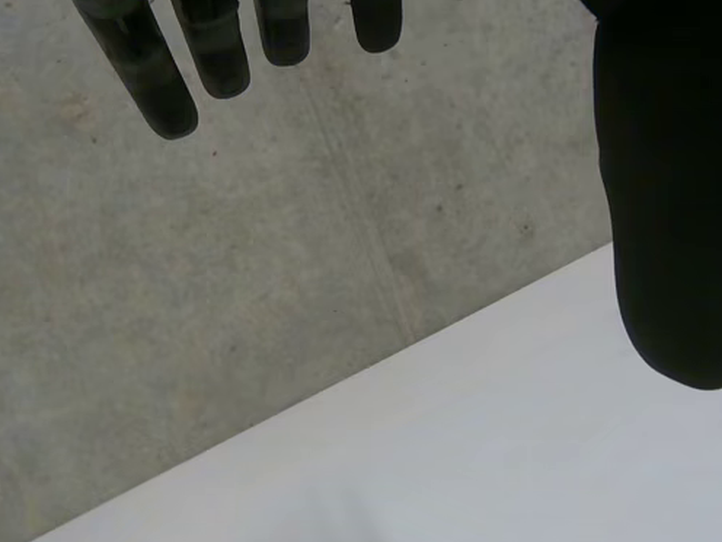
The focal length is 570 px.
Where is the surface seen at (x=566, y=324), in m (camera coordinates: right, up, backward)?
(0.238, -0.061, -0.649)

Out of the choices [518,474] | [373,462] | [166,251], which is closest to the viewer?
[518,474]

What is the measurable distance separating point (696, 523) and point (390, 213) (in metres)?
0.476

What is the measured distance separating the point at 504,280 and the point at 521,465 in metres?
0.366

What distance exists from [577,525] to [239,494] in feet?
1.093

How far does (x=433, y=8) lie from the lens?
0.700 meters

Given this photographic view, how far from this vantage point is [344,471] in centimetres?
54.8

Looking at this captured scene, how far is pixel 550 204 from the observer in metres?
0.793

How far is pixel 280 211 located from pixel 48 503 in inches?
16.46

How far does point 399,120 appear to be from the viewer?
0.710 meters

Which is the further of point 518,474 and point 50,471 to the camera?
point 50,471

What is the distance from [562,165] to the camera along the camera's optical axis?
0.789 meters

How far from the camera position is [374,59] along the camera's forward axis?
687 millimetres

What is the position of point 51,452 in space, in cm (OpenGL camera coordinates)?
(-34.3, -20.1, -65.7)

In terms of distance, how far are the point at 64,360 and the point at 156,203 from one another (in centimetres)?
19.9

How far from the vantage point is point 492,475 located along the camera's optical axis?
463 millimetres

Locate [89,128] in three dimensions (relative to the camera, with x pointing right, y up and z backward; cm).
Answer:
(-28.7, 15.1, -61.5)

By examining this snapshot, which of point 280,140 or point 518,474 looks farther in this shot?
point 280,140

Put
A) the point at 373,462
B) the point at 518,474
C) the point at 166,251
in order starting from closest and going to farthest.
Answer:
the point at 518,474 < the point at 373,462 < the point at 166,251

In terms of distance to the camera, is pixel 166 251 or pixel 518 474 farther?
pixel 166 251

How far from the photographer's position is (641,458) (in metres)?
0.416

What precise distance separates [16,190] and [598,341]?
2.051ft

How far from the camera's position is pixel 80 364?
2.134 feet
